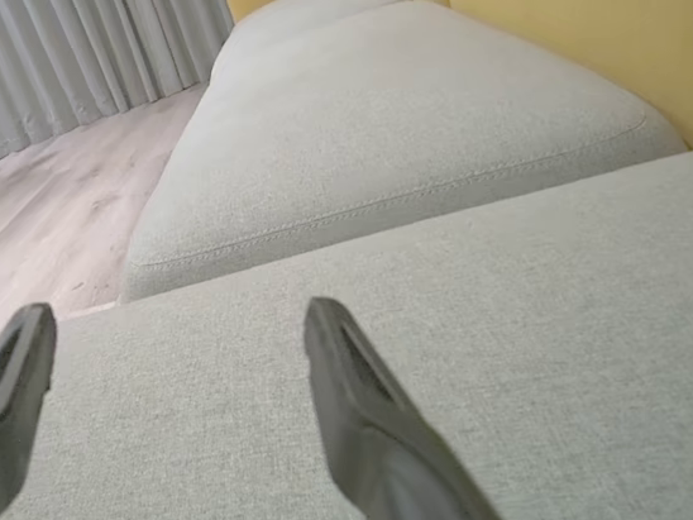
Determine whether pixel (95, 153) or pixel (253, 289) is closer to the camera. pixel (253, 289)
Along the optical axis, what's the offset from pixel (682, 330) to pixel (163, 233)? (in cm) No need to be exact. approximately 36 cm
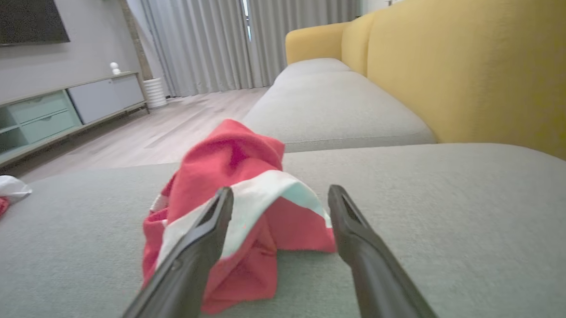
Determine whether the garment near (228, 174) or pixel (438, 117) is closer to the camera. the garment near (228, 174)
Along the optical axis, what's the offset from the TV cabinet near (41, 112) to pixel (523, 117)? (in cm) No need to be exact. approximately -124 cm
